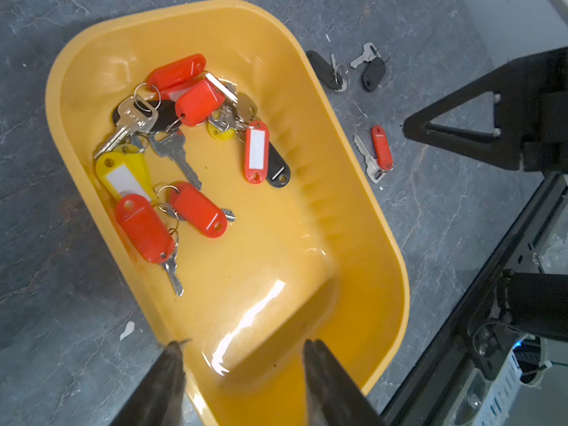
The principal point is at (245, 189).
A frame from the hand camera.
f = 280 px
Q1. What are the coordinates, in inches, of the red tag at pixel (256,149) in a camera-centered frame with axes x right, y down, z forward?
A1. (0.4, -1.4, 9.0)

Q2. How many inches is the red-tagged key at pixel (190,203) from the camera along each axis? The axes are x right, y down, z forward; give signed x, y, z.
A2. (-1.5, 0.2, 8.0)

